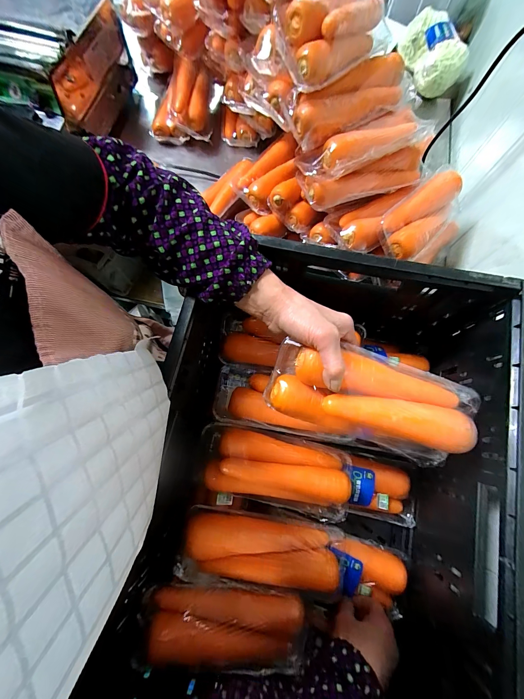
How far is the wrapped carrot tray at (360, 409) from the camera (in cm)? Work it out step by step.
Endpoints: (273, 367), (478, 437)
True span: about 24.2 cm
Span in pixels = sqrt((478 - 273)^2 + (437 - 367)^2) = 217 px
Focal length: about 280 px
Depth = focal length * true span / span in pixels = 280 * 24.2 / 217 = 31.2 cm
